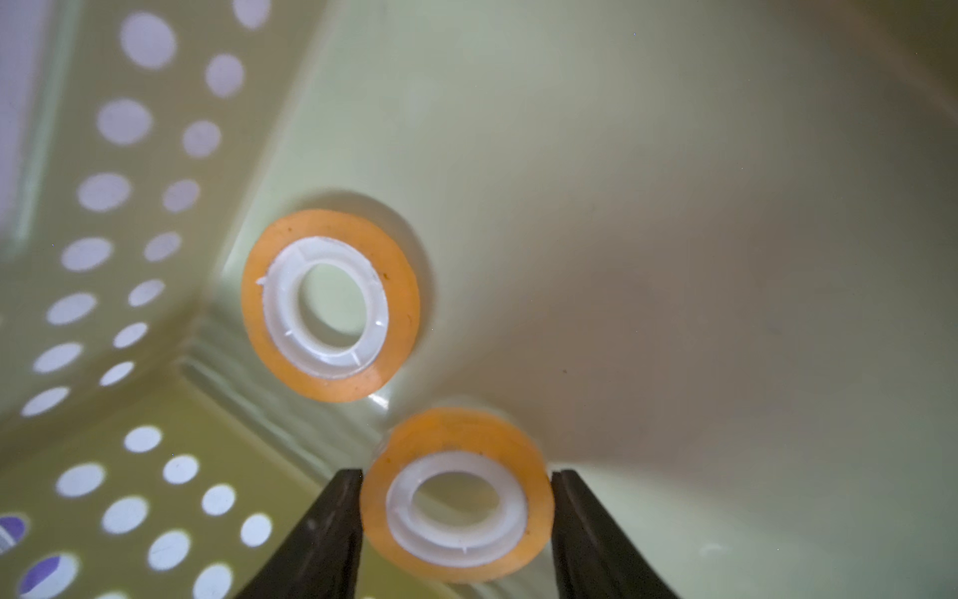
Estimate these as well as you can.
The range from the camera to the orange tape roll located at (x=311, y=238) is 9.7 cm.
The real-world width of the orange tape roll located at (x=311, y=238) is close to 5.5 cm.
